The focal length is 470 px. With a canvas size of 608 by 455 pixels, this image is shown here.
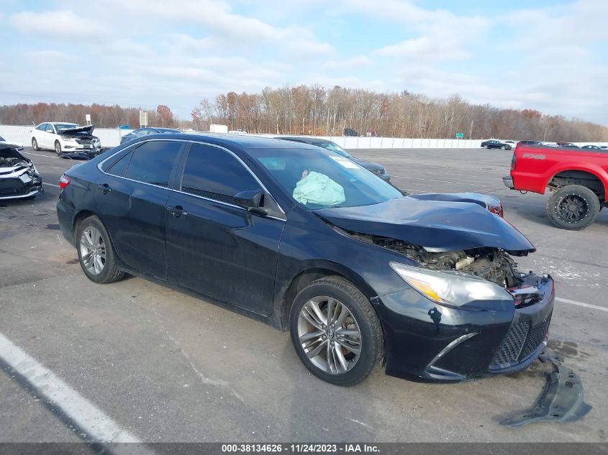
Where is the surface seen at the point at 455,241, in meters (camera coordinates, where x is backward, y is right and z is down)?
(-2.99, 0.97, 0.09)

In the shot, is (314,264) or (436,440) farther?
(314,264)

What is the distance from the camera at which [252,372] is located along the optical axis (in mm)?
3393

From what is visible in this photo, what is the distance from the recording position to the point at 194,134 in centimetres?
450

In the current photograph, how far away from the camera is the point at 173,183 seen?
4230 millimetres

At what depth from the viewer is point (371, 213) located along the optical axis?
3.58 m

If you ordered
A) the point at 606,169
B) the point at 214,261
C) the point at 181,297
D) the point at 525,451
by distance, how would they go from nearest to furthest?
the point at 525,451 < the point at 214,261 < the point at 181,297 < the point at 606,169

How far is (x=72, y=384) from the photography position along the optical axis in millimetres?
3129

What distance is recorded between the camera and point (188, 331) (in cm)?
401

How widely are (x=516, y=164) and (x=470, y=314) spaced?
27.1 ft

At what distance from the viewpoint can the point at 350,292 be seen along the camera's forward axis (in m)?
3.06

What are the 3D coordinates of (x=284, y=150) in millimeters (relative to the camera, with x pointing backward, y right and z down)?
(-4254, -176, -698)

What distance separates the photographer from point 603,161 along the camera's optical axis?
30.4 ft

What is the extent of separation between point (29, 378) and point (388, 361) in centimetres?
242

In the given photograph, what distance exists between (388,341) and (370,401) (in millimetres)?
449

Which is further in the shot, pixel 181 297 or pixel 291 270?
pixel 181 297

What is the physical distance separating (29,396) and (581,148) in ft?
34.5

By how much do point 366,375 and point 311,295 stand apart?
639 mm

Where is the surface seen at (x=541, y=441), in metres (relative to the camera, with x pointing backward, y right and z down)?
(-2.74, 1.38, 1.25)

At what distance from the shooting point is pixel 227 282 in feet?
12.3

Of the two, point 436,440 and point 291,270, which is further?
point 291,270

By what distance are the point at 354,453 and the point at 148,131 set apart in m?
20.7

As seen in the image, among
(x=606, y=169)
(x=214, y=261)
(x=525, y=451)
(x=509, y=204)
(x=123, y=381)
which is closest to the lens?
(x=525, y=451)
